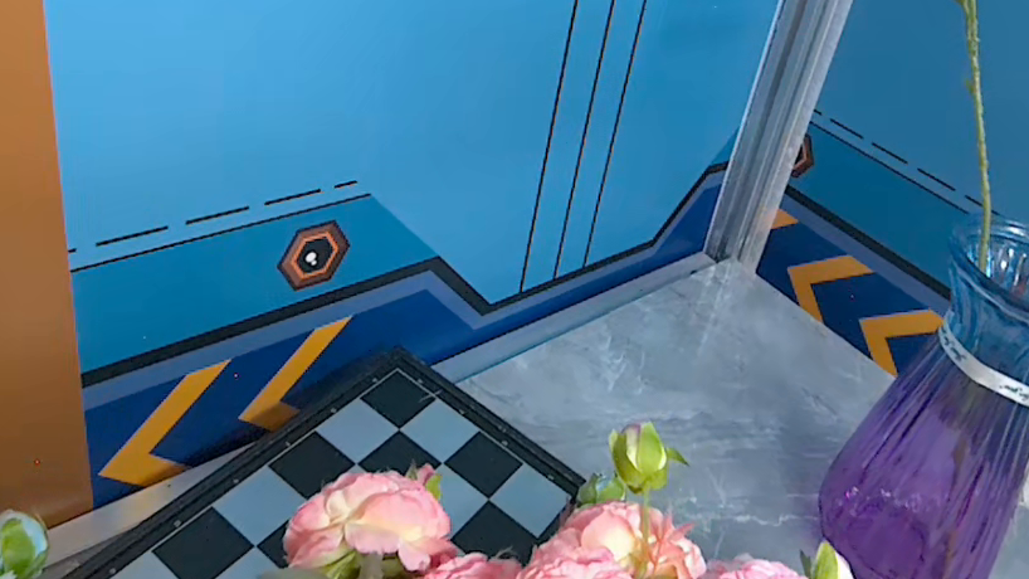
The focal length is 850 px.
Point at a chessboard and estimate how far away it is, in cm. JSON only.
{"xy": [398, 419], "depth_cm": 52.6}
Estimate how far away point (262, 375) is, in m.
0.545
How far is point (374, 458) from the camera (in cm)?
49.8
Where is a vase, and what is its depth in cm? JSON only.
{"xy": [934, 461], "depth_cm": 49.2}
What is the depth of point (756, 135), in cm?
80.9
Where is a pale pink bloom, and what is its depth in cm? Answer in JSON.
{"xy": [372, 514], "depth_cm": 38.8}
